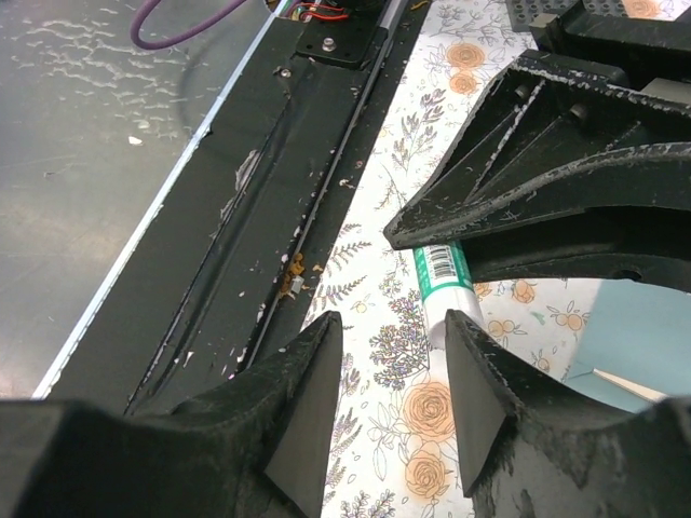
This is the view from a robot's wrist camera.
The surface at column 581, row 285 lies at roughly 34.9 cm from the camera.
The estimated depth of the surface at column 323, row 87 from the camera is 46.4 cm.
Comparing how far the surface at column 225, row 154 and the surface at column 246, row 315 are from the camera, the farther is the surface at column 225, row 154.
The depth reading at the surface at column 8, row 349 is 36.2 cm.
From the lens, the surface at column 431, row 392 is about 32.3 cm away.
